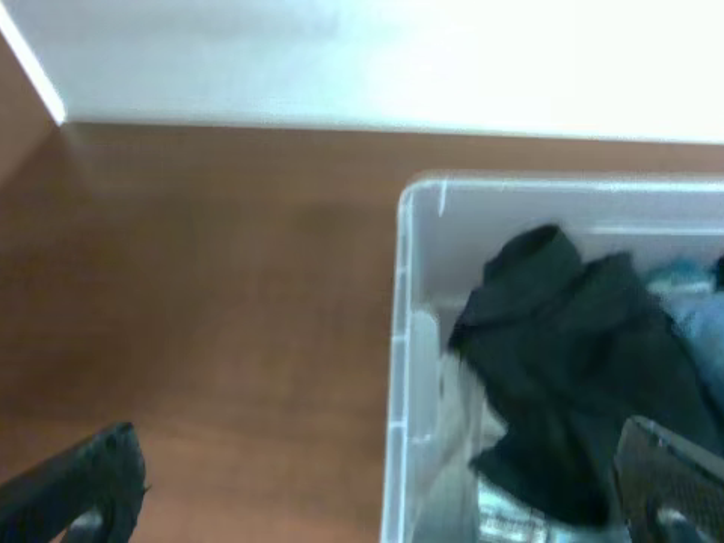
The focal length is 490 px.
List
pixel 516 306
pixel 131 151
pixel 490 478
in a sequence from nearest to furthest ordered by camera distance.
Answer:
pixel 490 478 → pixel 516 306 → pixel 131 151

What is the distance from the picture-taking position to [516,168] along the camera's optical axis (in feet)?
1.81

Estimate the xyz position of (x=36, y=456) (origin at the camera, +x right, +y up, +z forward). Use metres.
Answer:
(-0.252, -0.144, 0.388)

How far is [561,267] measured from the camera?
12.43 inches

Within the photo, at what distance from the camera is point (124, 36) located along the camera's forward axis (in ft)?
1.99

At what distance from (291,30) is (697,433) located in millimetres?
545

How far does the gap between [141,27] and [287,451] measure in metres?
0.52

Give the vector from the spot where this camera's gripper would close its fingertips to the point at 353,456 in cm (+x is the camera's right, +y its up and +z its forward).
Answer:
(-0.9, -10.5, 27.2)

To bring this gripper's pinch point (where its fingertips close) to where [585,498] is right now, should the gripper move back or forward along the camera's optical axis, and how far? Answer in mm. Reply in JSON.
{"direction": "forward", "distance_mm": 137}

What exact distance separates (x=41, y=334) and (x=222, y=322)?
0.17 meters

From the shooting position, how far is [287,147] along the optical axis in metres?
0.61

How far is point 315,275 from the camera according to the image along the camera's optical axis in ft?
1.57

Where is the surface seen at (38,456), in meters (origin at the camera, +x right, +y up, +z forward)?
(-0.251, -0.144, 0.388)

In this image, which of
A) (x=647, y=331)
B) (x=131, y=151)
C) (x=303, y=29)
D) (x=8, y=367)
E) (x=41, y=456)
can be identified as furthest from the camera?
(x=131, y=151)

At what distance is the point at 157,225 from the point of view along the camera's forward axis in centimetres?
54.0

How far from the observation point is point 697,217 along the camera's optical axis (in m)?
0.36

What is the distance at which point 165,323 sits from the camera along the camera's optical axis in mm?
457

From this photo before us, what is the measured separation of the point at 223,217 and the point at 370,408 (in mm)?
273

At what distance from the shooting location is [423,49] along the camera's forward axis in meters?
0.55

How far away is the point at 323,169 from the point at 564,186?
0.29m

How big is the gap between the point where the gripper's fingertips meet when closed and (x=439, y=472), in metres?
0.19

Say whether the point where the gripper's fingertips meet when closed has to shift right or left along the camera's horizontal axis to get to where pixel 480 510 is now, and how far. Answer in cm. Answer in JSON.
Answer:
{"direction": "right", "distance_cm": 5.8}

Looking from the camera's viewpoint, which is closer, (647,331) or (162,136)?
(647,331)

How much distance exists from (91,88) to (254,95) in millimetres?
229

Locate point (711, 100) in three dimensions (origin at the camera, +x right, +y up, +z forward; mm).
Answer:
(400, 196, 537)

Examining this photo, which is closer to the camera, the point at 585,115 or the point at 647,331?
the point at 647,331
